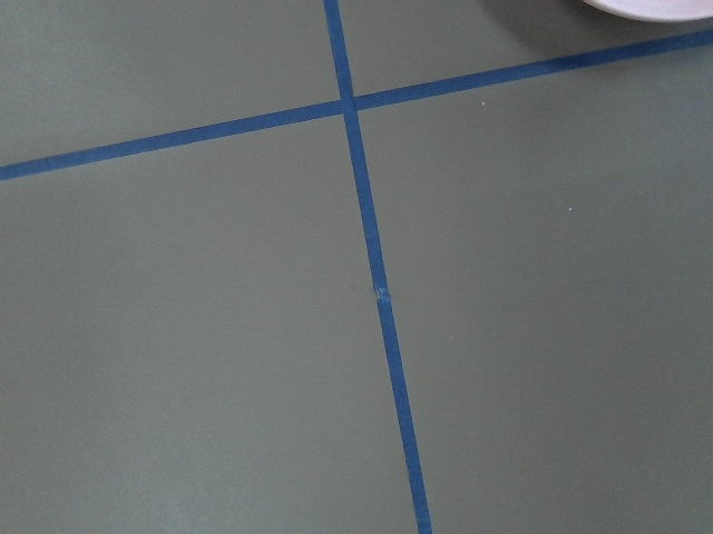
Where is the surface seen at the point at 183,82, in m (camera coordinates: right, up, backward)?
(-0.125, 0.135, -0.372)

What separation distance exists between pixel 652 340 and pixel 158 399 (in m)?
0.359

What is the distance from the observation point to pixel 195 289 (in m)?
0.378

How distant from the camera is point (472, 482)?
0.376m

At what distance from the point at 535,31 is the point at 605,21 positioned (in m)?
0.049

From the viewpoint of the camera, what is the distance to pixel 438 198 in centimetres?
36.9

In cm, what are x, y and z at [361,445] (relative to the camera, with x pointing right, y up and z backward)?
(0.3, -12.8, -37.8)

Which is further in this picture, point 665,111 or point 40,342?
point 40,342

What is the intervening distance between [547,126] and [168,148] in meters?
0.270

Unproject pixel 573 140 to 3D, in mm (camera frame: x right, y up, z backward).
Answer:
(152, 91, -364)

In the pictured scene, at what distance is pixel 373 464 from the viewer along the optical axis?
37.8 cm

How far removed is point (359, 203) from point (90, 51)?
0.223 meters

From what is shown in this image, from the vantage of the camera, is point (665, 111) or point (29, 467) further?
point (29, 467)

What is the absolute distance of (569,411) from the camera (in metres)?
0.372

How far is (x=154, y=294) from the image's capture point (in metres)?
0.379

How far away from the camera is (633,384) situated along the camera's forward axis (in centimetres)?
36.9

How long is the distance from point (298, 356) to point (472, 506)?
16.8 centimetres

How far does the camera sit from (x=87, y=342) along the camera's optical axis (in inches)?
15.06

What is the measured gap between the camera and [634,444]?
371mm

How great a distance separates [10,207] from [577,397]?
1.429 feet
